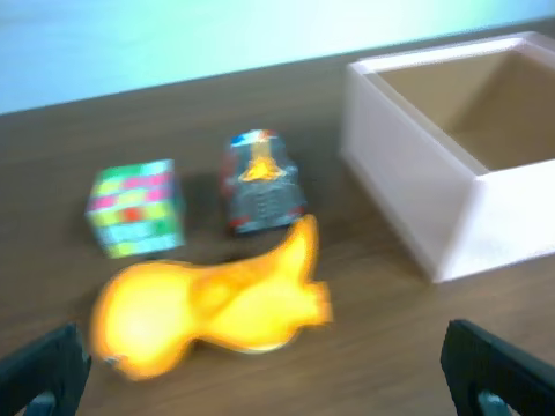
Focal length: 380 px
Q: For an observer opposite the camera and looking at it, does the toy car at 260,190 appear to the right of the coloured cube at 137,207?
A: no
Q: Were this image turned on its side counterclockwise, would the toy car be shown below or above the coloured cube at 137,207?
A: above
